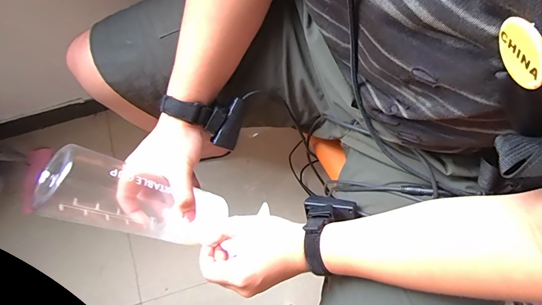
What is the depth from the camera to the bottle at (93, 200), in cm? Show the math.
Opposite edges: (26, 175), (228, 216)
True span across the view ~ 24.6 cm
Span in pixels = sqrt((228 - 26)**2 + (216 - 175)**2) = 206 px
Focal length ~ 320 px
Depth = focal length * true span / span in pixels = 320 * 24.6 / 206 = 38.2 cm
